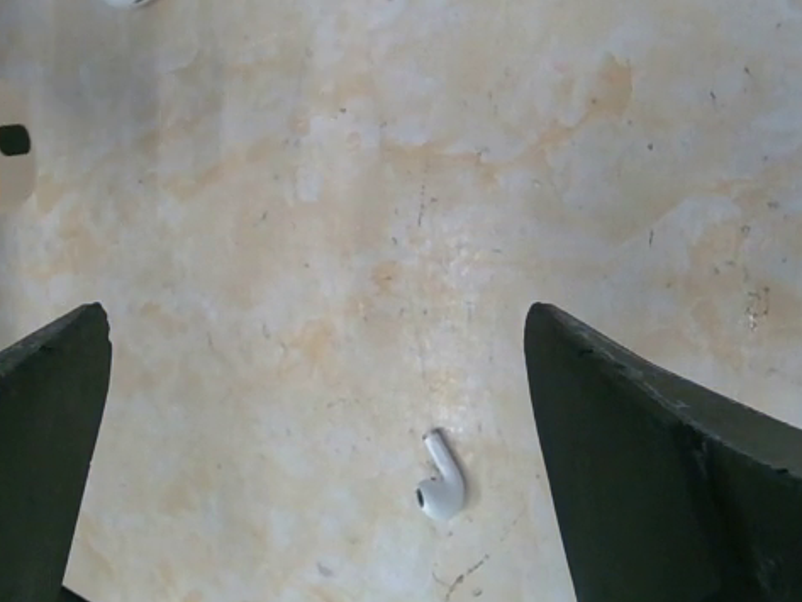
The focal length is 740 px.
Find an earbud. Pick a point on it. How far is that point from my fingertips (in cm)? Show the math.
Where the fingertips would meet: pixel (318, 316), depth ≈ 14.9 cm
Earbud: pixel (445, 489), depth ≈ 27.7 cm
Forward = object depth − fingertip depth = 27.7 − 14.9 = 12.8 cm
Right of the fingertips ≈ 4.4 cm
Down from the fingertips ≈ 8.3 cm
Total distance = √(forward² + right² + down²) = √(12.8² + 4.4² + 8.3²) = 15.9 cm
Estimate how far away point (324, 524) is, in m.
0.319
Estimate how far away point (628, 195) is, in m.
0.239
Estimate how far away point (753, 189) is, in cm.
21.6
